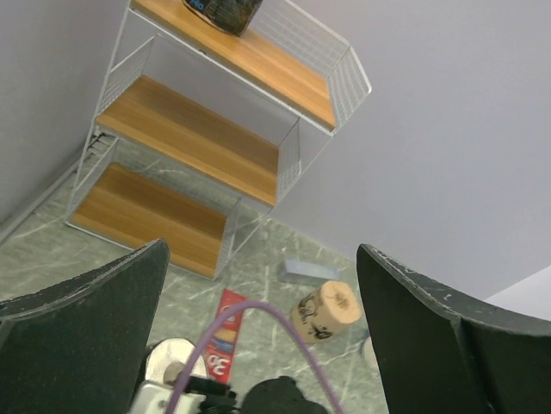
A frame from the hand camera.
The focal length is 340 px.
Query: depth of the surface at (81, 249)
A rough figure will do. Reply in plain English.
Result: In camera coordinates, the surface at (81, 249) has a depth of 0.60 m.
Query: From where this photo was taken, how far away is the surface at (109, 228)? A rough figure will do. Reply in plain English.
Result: Relative to the camera, the surface at (109, 228) sits at a depth of 0.64 m.
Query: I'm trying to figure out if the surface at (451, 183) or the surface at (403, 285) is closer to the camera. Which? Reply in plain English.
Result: Comparing how far the surface at (451, 183) and the surface at (403, 285) are from the camera, the nearer is the surface at (403, 285).
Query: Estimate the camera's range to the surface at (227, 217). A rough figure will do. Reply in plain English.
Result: The z-distance from the camera to the surface at (227, 217) is 0.83 m.
